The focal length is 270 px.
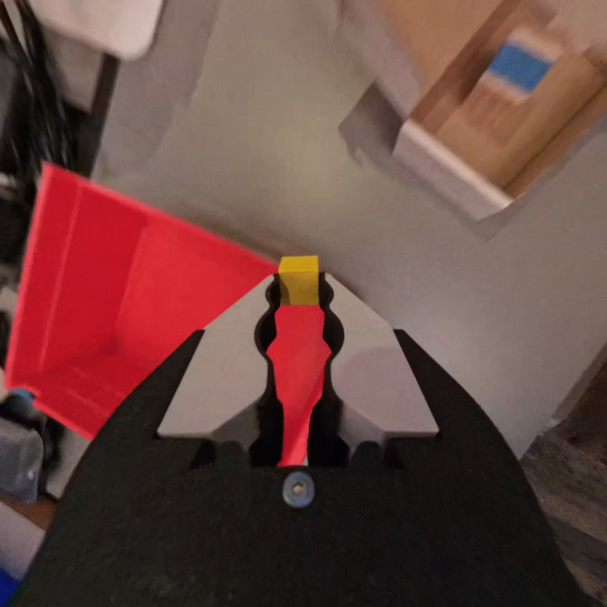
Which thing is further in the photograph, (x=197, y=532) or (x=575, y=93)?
(x=575, y=93)

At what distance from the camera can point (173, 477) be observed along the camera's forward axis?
0.055m

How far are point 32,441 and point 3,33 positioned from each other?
0.506 m

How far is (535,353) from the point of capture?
0.261m

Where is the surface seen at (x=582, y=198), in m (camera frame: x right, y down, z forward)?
(0.249, -0.093, 0.238)

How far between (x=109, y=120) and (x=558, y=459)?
1410mm

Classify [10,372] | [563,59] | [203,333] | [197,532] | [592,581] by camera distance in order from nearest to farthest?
[197,532] → [203,333] → [563,59] → [10,372] → [592,581]

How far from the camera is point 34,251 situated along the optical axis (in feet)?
0.753

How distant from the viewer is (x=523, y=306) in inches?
10.15

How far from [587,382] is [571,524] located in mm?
1064

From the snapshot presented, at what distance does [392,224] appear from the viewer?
270 mm

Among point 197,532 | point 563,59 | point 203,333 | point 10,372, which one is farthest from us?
point 10,372

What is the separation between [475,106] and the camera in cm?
23.4

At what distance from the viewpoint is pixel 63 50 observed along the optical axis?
308mm

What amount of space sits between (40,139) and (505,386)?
1.897 feet

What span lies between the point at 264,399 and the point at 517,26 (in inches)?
14.21

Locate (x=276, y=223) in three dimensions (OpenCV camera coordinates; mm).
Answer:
(-29, -87, 291)

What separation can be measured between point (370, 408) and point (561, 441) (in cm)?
49.7

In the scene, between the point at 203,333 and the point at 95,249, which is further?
the point at 95,249

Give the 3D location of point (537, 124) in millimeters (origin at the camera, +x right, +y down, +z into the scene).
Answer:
(207, -158, 236)

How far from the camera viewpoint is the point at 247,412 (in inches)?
2.66

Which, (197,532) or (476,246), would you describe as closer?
(197,532)

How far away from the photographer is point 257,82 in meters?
0.274
